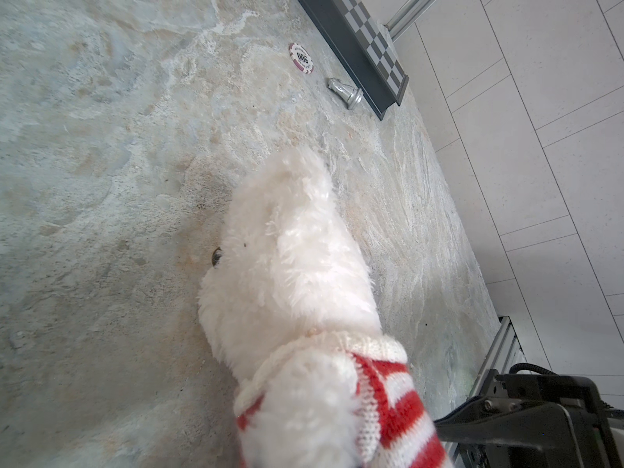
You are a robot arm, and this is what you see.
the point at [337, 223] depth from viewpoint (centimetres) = 14
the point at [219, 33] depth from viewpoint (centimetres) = 28
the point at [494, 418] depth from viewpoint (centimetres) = 15
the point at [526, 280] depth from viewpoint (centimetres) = 60
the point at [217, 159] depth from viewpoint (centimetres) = 23
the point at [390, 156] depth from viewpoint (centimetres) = 46
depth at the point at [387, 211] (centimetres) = 40
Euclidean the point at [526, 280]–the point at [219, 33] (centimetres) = 73
